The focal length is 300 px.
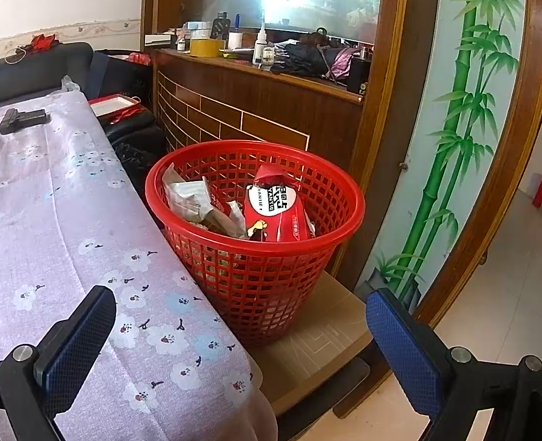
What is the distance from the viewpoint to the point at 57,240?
0.23m

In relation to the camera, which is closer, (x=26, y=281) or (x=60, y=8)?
(x=26, y=281)

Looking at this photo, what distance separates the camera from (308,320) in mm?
369

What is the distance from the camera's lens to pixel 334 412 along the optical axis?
2.615 ft

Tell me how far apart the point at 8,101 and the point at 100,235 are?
5.021 ft

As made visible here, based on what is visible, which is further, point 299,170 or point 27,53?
point 27,53

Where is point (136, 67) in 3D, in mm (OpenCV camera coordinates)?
(-623, -721, 1190)

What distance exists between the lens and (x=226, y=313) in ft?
0.90

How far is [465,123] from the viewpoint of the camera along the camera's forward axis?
46.8 centimetres

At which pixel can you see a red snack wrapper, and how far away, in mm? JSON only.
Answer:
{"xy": [277, 210], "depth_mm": 299}

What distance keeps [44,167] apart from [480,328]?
1464 mm

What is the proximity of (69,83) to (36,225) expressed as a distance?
1.35 m

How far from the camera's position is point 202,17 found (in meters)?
1.05

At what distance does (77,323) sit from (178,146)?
3.481 ft

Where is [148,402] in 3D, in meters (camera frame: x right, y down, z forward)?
(-0.066, 0.105, 0.139)

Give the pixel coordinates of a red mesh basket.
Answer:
(260, 249)

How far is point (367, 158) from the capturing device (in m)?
0.52

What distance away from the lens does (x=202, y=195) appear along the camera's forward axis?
0.28 m

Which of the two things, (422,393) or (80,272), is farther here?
(80,272)
